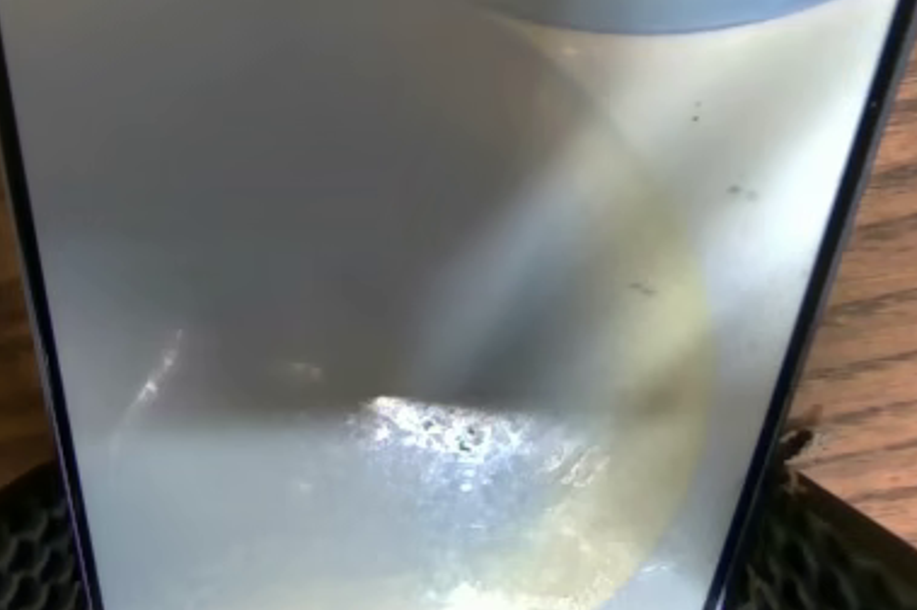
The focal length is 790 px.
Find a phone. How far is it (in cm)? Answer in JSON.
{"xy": [451, 44], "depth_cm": 6.3}
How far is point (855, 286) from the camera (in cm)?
8.3
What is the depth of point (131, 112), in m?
0.065
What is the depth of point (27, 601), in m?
0.080
